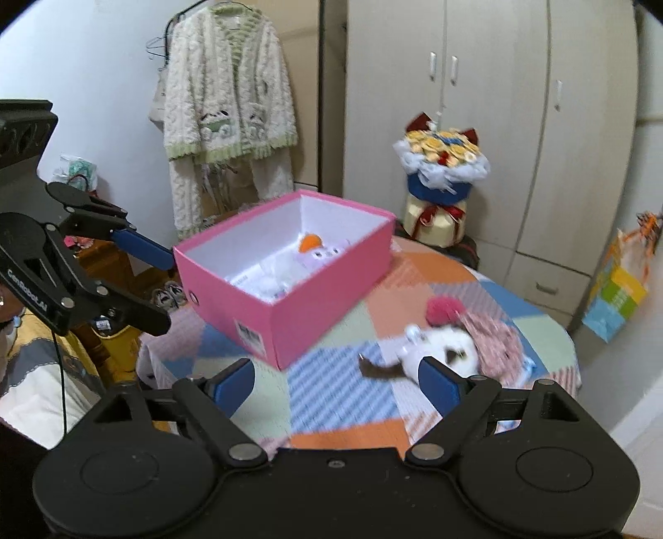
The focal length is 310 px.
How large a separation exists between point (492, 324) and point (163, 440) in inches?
14.25

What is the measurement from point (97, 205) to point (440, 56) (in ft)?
3.41

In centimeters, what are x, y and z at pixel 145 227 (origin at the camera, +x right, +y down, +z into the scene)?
(-104.2, -36.3, 144.3)

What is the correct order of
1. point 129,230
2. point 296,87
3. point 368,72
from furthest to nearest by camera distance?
point 296,87, point 368,72, point 129,230

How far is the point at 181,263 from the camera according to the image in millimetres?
386

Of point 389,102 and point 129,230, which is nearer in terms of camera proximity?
point 129,230

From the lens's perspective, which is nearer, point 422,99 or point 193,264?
point 193,264

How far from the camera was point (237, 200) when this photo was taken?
1.59 m

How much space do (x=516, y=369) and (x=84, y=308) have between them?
405 mm

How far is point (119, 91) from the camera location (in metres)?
0.96

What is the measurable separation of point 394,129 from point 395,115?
0.05 metres

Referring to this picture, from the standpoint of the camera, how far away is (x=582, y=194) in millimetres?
750

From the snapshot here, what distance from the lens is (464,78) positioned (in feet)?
2.47

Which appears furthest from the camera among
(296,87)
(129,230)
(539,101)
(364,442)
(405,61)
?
(296,87)

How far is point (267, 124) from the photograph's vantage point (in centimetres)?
110.2

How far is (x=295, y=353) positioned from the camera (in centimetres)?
37.4

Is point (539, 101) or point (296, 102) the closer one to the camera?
point (539, 101)

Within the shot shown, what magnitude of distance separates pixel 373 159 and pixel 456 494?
115.0 centimetres

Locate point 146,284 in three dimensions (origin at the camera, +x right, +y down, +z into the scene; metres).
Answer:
(-1.086, -0.048, 1.548)

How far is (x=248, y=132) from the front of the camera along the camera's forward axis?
3.433ft

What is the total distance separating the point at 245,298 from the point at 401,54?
3.243 feet

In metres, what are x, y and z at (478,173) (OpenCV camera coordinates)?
(0.381, -0.317, 0.715)

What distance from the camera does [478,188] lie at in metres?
0.94
